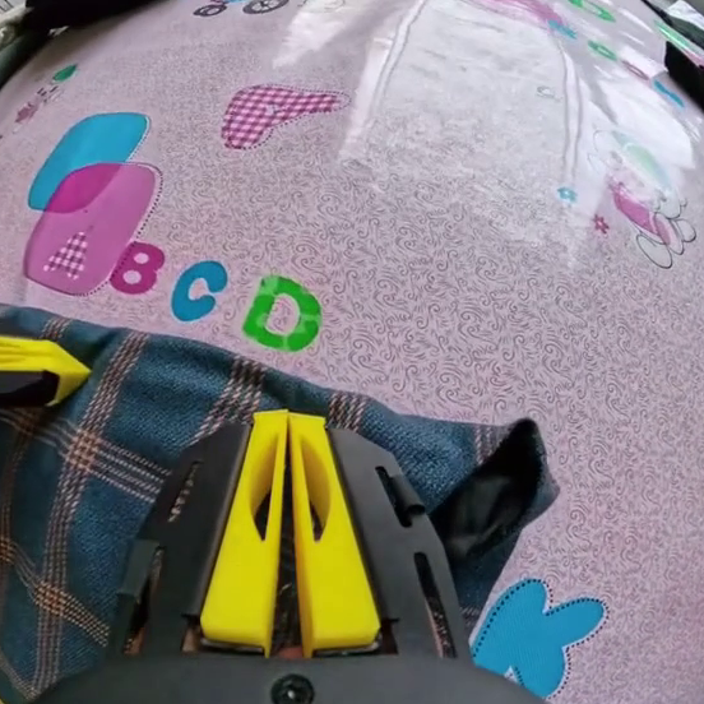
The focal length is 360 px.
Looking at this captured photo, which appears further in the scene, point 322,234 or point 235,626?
point 322,234

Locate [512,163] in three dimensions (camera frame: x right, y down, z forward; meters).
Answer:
(0.116, -0.134, 0.228)

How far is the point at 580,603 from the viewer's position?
0.153 metres

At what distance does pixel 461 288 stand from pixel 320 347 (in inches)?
3.35

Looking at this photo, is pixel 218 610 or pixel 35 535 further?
pixel 35 535

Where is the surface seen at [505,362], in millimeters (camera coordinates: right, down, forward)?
(83, 4, 186)

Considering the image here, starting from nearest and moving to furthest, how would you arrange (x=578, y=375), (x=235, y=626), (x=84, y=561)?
(x=235, y=626) → (x=84, y=561) → (x=578, y=375)

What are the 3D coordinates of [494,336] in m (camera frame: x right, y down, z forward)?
(0.078, -0.010, 0.190)

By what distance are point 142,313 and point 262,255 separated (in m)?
0.084

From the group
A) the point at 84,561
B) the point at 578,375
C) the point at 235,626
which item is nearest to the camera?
the point at 235,626

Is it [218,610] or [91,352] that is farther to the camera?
[91,352]

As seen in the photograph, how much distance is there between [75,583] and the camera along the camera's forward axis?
128 millimetres

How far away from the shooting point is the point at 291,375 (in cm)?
17.3

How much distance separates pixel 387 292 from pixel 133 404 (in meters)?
0.148

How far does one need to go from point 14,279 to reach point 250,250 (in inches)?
8.95

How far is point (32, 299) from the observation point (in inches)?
8.32

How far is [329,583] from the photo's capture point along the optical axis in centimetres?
6.0

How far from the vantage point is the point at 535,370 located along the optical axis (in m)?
0.185

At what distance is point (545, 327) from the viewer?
19.2 centimetres

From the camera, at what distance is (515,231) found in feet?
0.691

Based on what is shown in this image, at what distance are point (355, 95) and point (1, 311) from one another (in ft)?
1.060

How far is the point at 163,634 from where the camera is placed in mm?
43

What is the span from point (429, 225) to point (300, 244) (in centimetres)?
7.7
